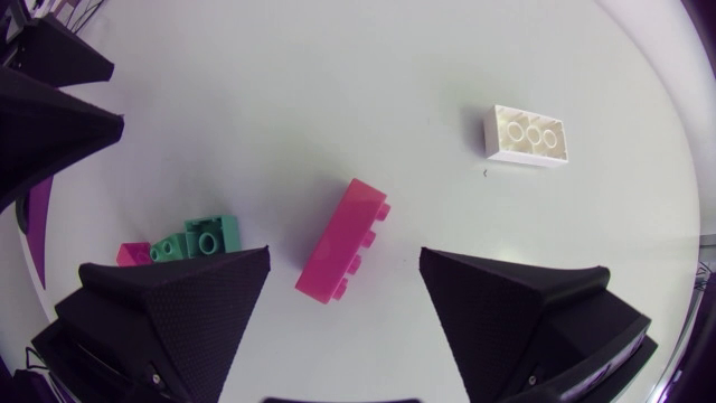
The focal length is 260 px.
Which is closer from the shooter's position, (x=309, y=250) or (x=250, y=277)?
(x=250, y=277)

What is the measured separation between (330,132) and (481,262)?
0.12 metres

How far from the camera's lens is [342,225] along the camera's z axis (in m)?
0.12

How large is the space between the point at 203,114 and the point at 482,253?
0.23 m

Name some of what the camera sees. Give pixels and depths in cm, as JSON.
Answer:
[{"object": "red brick", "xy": [344, 242], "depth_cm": 12.2}, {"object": "white long brick", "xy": [527, 133], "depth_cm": 13.4}]

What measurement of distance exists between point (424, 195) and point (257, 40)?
177mm

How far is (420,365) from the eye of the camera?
137 millimetres

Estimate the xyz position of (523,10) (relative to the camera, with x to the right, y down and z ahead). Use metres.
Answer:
(0.184, -0.187, 0.170)

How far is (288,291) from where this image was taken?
0.15 metres

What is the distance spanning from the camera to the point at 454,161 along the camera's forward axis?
6.08 inches

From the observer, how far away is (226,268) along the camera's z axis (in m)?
0.07

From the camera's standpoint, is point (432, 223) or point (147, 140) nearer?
point (432, 223)

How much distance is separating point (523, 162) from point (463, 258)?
109 millimetres

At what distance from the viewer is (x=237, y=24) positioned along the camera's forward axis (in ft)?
0.60

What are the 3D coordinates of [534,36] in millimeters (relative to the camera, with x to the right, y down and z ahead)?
(182, -149, 165)

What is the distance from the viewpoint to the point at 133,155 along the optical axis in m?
0.17

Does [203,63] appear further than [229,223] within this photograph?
Yes

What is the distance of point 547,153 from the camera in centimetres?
13.0
